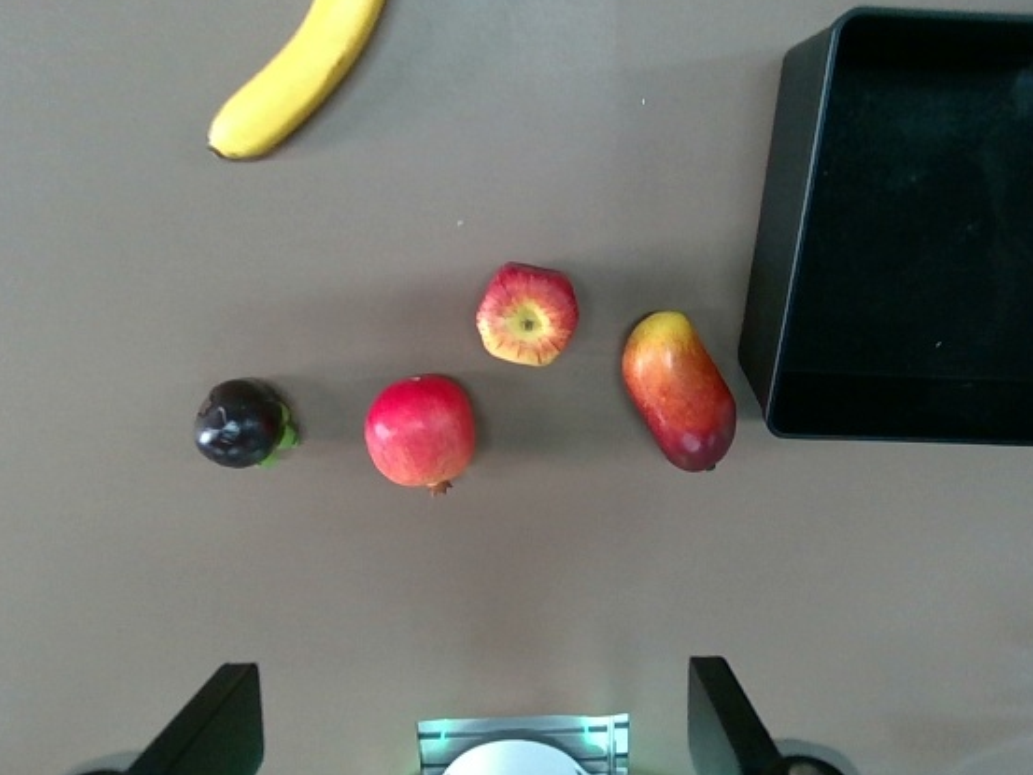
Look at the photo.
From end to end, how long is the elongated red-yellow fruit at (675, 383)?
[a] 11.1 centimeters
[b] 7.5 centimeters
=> a
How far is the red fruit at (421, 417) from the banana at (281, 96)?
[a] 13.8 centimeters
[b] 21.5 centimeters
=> b
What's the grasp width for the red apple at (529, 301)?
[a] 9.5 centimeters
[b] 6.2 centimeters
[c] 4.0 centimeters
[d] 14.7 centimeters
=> b
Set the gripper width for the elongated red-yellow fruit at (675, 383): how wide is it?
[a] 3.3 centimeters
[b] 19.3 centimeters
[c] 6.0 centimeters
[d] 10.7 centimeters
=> c
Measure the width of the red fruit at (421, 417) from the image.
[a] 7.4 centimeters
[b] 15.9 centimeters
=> a
